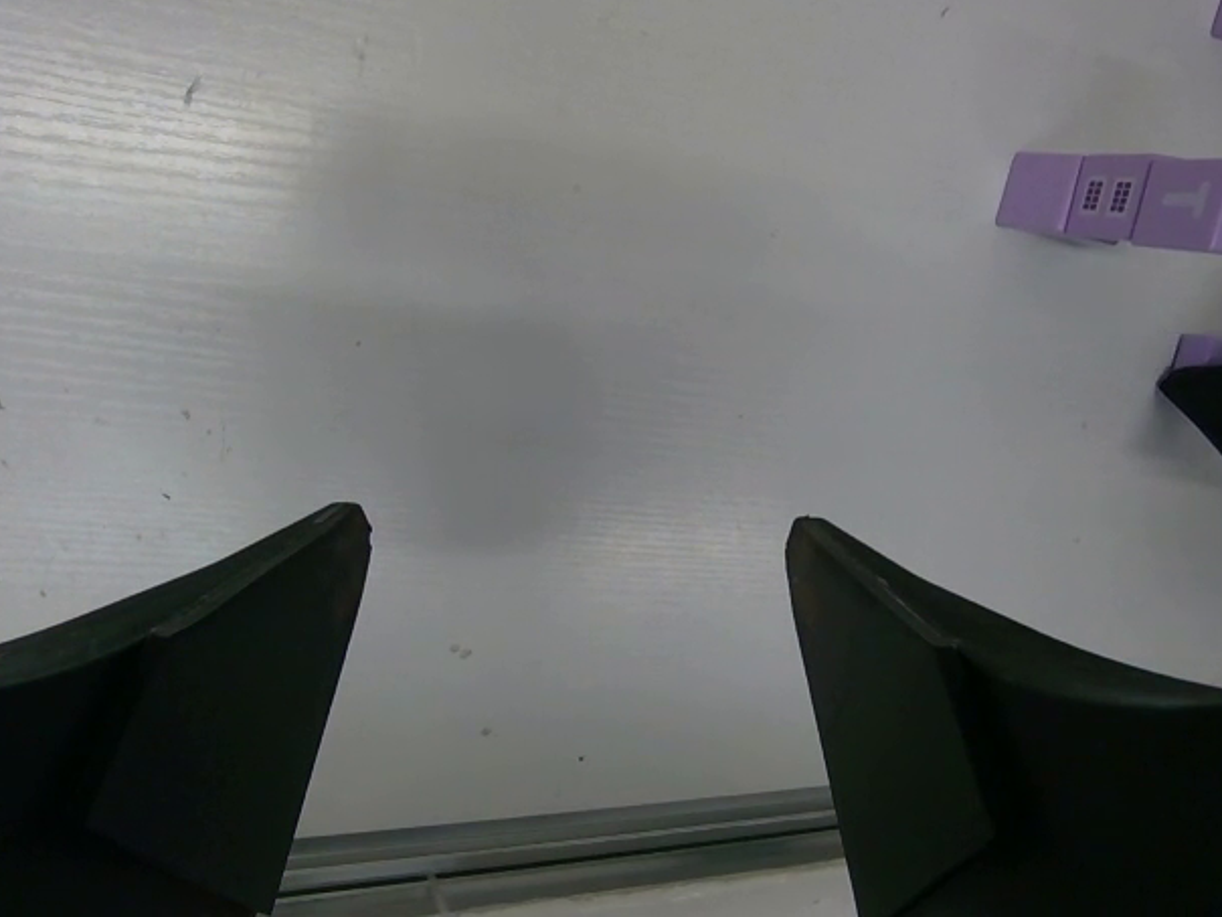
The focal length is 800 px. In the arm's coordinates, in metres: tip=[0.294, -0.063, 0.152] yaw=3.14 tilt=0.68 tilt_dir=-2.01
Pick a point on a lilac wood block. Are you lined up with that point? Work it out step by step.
Lilac wood block: pixel (1196, 349)
Going straight down, the gripper lands at: (459, 383)
Gap right in the image: about 0.353 m
Gap up in the image: about -0.003 m
Image right, in the arm's axes = (cos(yaw), sin(yaw)) = (cos(3.14), sin(3.14)) = (-1.000, 0.002)
Image up, in the arm's axes = (-sin(yaw), cos(yaw)) = (-0.002, -1.000)
Move = gap right * image right + gap up * image up = 0.353 * (-1.000, 0.002) + (-0.003) * (-0.002, -1.000) = (-0.353, 0.004) m
Goal = tip + move = (0.294, -0.063) + (-0.353, 0.004) = (-0.059, -0.059) m
Length of the move = sqrt((-0.353)^2 + 0.004^2) = 0.353 m
Lined up (within 0.02 m)? 0.353 >= 0.02, so no
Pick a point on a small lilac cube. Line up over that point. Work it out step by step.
Small lilac cube: pixel (1042, 179)
Going straight down, the gripper lands at: (459, 383)
Gap right in the image: about 0.231 m
Gap up in the image: about 0.071 m
Image right, in the arm's axes = (cos(yaw), sin(yaw)) = (cos(3.14), sin(3.14)) = (-1.000, 0.002)
Image up, in the arm's axes = (-sin(yaw), cos(yaw)) = (-0.002, -1.000)
Move = gap right * image right + gap up * image up = 0.231 * (-1.000, 0.002) + 0.071 * (-0.002, -1.000) = (-0.231, -0.071) m
Goal = tip + move = (0.294, -0.063) + (-0.231, -0.071) = (0.063, -0.134) m
Length of the move = sqrt((-0.231)^2 + (-0.071)^2) = 0.242 m
Already lined up (within 0.02 m)? 0.242 >= 0.02, so no
